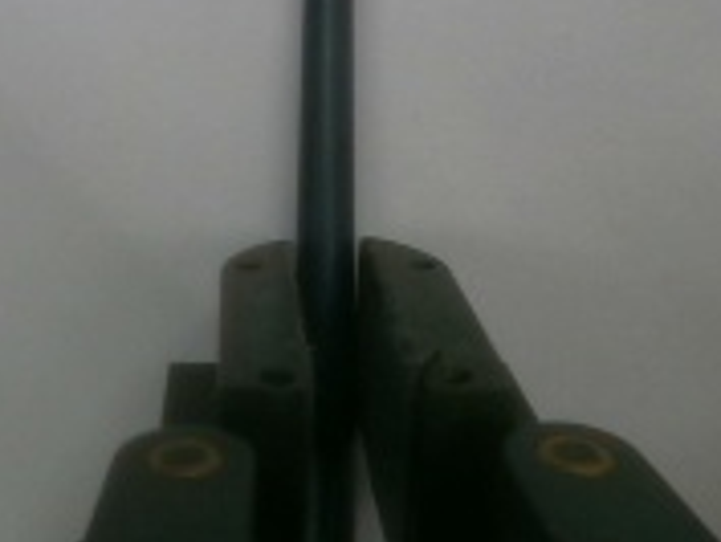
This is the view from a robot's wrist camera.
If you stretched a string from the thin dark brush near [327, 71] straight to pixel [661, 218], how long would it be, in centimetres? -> Estimated: 4.7 cm.
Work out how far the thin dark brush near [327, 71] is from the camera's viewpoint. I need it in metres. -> Around 0.113 m.
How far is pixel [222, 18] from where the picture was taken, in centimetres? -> About 11.5 cm.
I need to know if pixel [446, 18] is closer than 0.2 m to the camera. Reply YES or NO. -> YES
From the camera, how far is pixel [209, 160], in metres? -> About 0.116 m from the camera.
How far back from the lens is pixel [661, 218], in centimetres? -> Somewhere near 12.0 cm.
